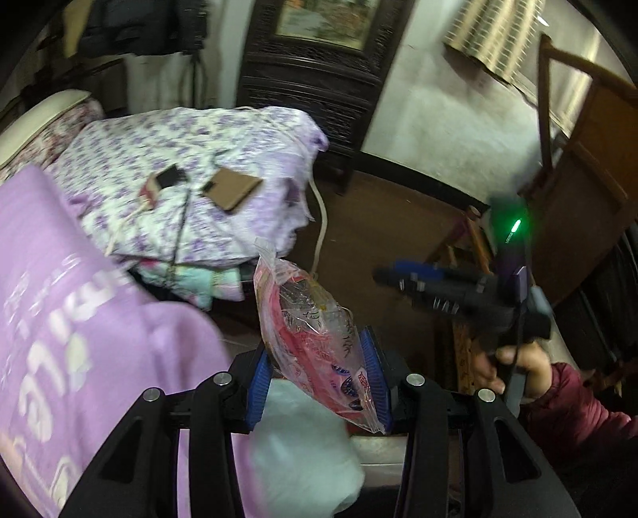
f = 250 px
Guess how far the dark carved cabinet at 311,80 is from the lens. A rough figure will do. 73 cm
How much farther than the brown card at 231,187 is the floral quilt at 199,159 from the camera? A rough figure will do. 13 cm
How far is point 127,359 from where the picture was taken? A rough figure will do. 12 cm
